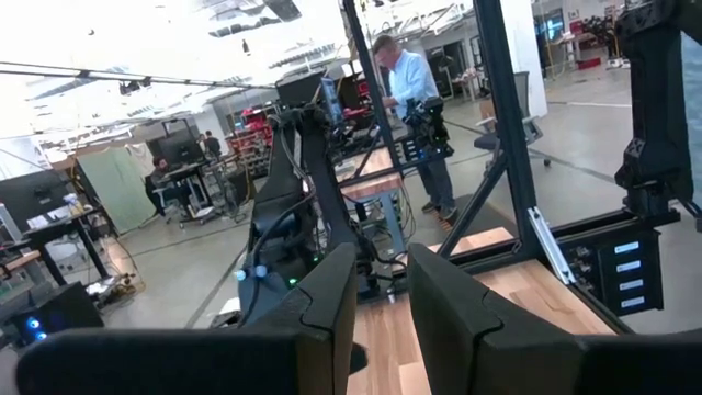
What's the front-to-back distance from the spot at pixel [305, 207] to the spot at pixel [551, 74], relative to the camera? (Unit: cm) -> About 515.7 centimeters further away.
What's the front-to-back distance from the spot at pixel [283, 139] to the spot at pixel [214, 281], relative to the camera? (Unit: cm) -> About 321.1 centimeters further away.
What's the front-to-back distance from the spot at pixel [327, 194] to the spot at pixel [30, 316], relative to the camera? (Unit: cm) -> About 226.5 centimeters further away.
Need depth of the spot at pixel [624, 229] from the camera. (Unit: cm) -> It's 72.2 centimeters away.
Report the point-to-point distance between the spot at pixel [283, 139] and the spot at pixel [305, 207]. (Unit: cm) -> That's roughly 13.1 centimeters.
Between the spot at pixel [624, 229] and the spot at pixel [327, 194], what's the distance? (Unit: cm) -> About 61.3 centimeters, straight-line.
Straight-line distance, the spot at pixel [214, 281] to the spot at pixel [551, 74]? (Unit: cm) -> Around 577.0 centimeters.
